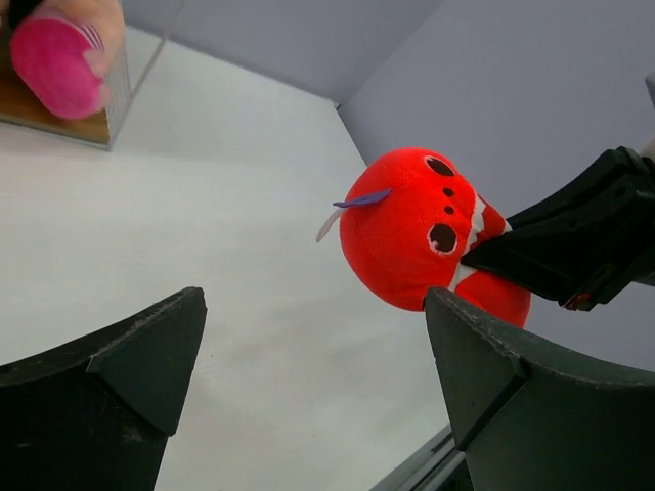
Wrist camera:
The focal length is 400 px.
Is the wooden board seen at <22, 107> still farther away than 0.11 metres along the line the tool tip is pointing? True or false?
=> True
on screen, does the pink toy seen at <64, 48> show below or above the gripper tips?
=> In the image, the pink toy seen at <64, 48> is above the gripper tips.
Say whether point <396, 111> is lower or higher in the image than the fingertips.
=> In the image, point <396, 111> appears higher than the fingertips.
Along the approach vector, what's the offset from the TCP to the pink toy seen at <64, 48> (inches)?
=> I'd say 10 inches.
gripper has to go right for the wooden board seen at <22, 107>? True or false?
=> False
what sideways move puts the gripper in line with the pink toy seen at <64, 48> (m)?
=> Just about 0.22 metres to the left.
